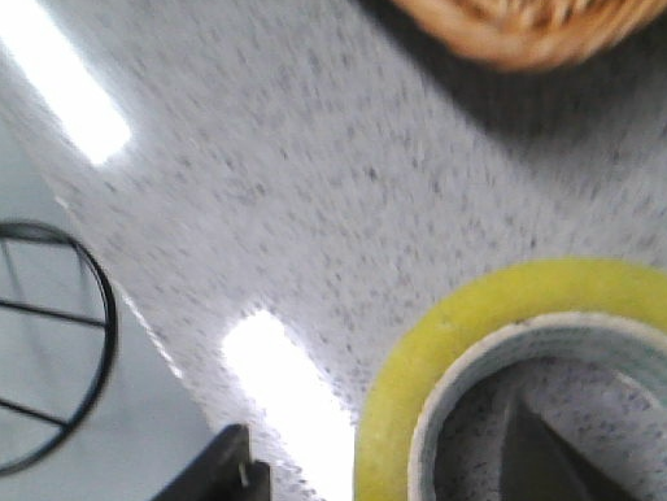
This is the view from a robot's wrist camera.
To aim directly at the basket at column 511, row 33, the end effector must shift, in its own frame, up.
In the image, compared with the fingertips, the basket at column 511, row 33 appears higher.
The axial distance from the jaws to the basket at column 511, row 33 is 7.9 cm.
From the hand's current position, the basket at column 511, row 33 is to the right.
